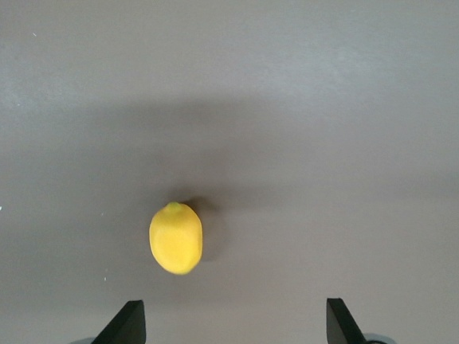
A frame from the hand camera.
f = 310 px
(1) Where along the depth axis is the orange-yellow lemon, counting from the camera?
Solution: I'd estimate 13.7 inches.
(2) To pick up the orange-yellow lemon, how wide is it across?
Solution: Around 2.4 inches across.
